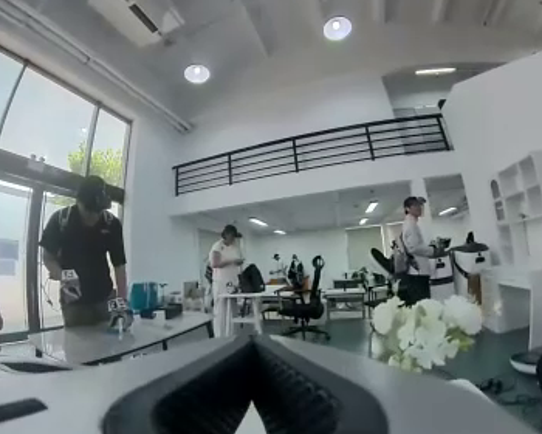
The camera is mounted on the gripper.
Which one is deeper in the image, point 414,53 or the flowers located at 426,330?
Point 414,53 lies farther out.
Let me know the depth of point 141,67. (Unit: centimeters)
Point 141,67 sits about 444.6cm away.
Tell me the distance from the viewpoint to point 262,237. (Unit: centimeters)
Roughly 870.6cm from the viewpoint.
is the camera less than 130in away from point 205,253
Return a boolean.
False
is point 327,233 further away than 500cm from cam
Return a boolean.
True
